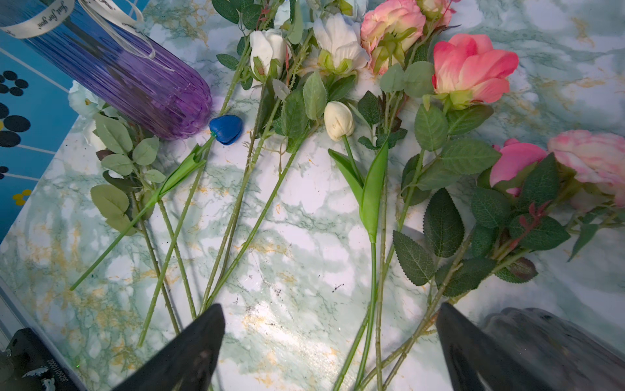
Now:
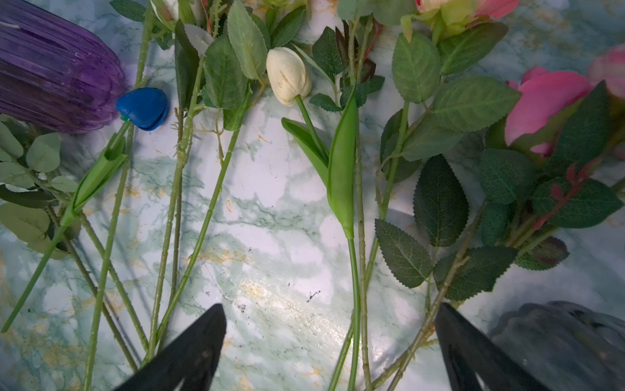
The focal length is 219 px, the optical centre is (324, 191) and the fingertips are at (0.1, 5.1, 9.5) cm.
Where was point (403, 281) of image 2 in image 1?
[412, 279]
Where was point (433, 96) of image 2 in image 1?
[441, 148]
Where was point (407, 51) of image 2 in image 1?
[425, 116]
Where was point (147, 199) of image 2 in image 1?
[213, 196]
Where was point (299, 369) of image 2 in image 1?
[319, 348]
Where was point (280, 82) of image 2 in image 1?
[334, 125]
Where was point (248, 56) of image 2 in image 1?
[313, 104]
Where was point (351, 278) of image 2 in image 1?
[370, 275]
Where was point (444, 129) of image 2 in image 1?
[448, 171]
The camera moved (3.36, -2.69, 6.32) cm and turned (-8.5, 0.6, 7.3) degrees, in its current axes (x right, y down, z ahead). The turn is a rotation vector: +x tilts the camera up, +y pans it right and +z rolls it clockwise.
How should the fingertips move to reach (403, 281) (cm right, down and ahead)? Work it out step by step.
Match in image 1: (412, 279)
Lens distortion: small
Without the rotation = (412, 279) rotated by (8.5, -0.6, -7.3) degrees = (414, 232)
Parallax in y = 232 - 281 = -49 px
Pixels from centre = 232 - 191 = 41 px
Depth = (focal length * move down - pixels from centre * move ahead) / parallax = (219 * (-2.69) - 41 * 6.32) / (-49) = (-589.11 - 259.12) / (-49) = -848.23 / (-49) = 17.3 cm
Right of the camera ~ 6.3 cm
Down from the camera ~ 6.6 cm
Offset = (right, down, depth) - fingertips = (6.3, 6.6, 17.3) - (0.1, 5.1, 9.5) = (6.2, 1.5, 7.8) cm
Between the fingers? no
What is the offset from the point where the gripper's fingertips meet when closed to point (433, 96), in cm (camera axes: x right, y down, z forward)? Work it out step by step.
Match in image 1: (441, 148)
Lens distortion: small
Without the rotation = (441, 148) rotated by (8.5, -0.6, -7.3) degrees = (435, 98)
Parallax in x = 435 - 433 = 2 px, too small to triangulate
Estimated depth ~ 17.7 cm
Right of the camera ~ 8.8 cm
Down from the camera ~ -7.1 cm
Offset = (right, down, depth) - fingertips = (8.8, -7.1, 17.7) - (0.1, 5.1, 9.5) = (8.7, -12.2, 8.2) cm
Between the fingers? no
